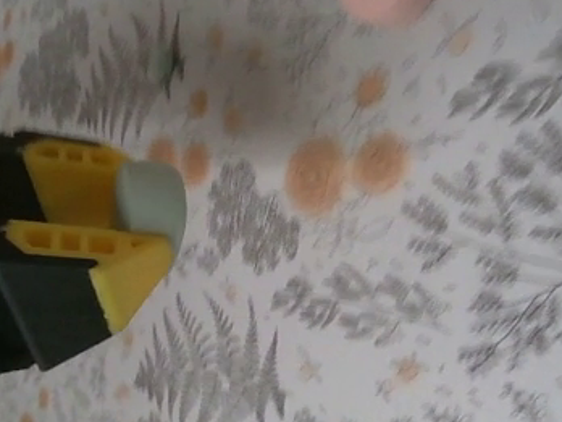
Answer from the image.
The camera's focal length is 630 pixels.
Looking at this photo, is the point at column 165, row 299 or the point at column 556, row 39 farther from where the picture was taken? Answer: The point at column 165, row 299.
Depth of the point at column 464, row 118 from the viewer? Answer: About 28.1cm.
What is the distance between the point at column 480, row 212 and the point at column 469, row 299, measured point to point? Answer: About 3.7cm.
How far away from the viewer does the point at column 541, row 183 sit? Answer: About 25.6cm.
Kindly provide the distance between the point at column 165, row 299 and the point at column 556, row 39. Answer: About 28.6cm.
I'd like to know the distance between the point at column 464, row 118 and the point at column 8, row 353. Answer: About 21.3cm.
